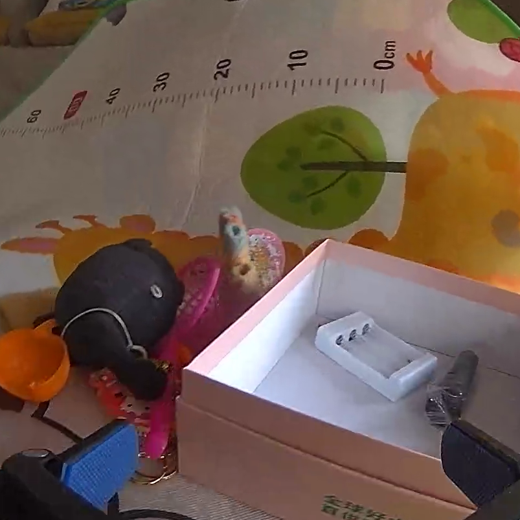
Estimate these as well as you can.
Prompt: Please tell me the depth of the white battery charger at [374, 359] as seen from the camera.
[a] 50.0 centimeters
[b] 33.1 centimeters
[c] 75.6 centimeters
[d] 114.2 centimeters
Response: b

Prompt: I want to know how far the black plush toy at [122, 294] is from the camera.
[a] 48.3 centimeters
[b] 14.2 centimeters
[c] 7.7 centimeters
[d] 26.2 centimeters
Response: d

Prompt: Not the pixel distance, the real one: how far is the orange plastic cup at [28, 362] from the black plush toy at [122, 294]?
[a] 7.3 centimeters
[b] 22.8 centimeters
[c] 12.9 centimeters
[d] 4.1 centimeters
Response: a

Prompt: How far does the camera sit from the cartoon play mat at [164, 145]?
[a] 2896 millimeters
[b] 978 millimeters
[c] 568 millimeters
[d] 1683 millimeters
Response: c

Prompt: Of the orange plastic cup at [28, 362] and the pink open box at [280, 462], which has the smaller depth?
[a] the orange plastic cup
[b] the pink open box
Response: b

